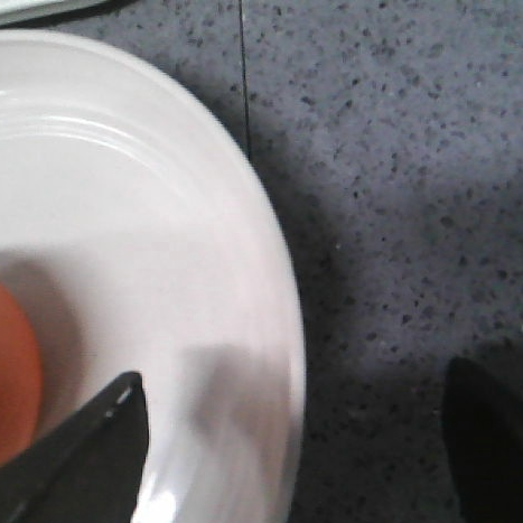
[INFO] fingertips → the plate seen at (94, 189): 9 centimetres
